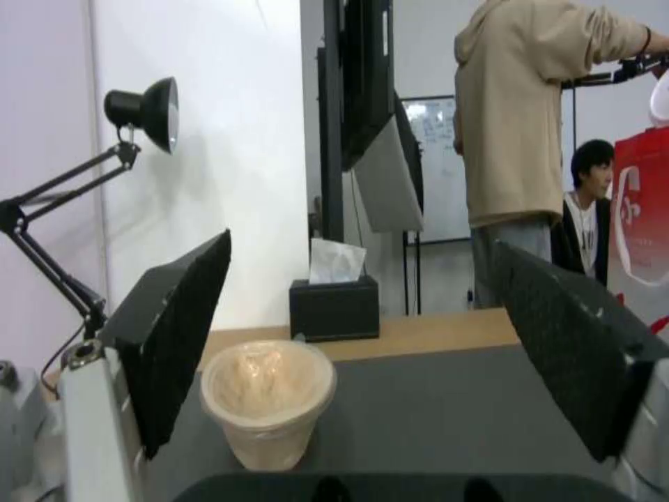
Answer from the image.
The distance between the lens and the spot at column 31, row 227 is 0.782 m.
Between the spot at column 508, row 457 and the spot at column 38, row 65, the greater distance from the camera belongs to the spot at column 38, row 65.
Seen from the camera, the spot at column 431, row 287 lies at a depth of 3.033 m.
